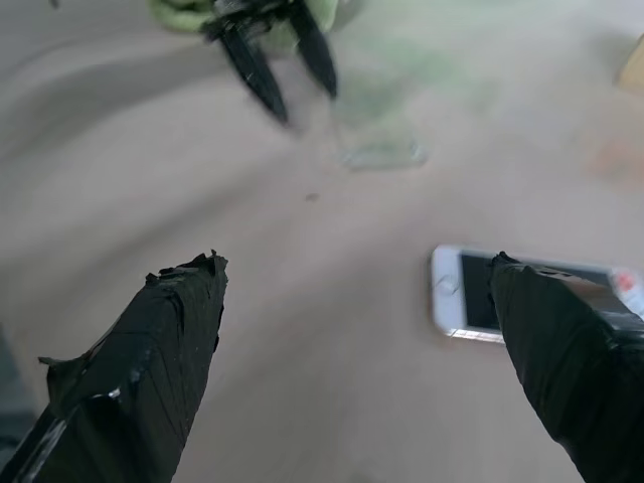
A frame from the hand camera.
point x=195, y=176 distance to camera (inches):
9.6
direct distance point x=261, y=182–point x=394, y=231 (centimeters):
8.6
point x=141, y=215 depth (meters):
0.224
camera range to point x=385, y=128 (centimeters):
28.3
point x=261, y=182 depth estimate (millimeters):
243
